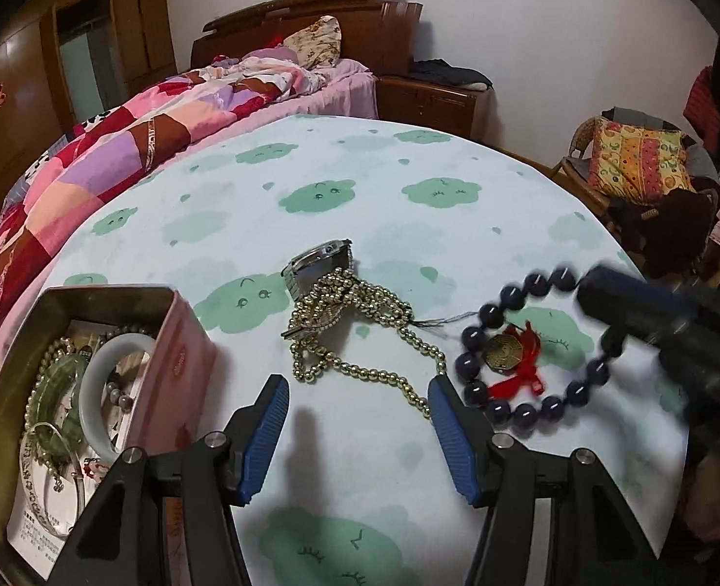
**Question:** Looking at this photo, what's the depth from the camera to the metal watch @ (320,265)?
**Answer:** Around 17.2 centimeters.

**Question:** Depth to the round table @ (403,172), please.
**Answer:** Around 26.5 centimeters.

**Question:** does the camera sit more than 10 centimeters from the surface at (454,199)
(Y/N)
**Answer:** Y.

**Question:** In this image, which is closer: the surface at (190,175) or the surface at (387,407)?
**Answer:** The surface at (387,407).

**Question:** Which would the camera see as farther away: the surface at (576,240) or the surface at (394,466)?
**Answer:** The surface at (576,240).

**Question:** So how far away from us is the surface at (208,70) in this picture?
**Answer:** Around 117.2 centimeters.

